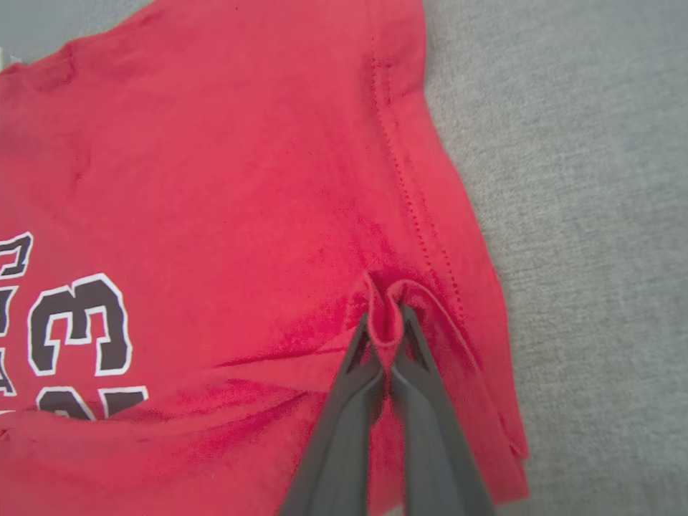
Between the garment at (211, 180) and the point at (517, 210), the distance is 11.7 cm.
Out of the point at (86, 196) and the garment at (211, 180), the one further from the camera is the point at (86, 196).
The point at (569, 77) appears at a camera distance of 9.8 cm.
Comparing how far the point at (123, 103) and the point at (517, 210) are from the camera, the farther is the point at (123, 103).
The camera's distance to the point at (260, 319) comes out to 13.1 cm.
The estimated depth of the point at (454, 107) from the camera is 11.1 cm.
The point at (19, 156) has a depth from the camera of 19.4 cm.
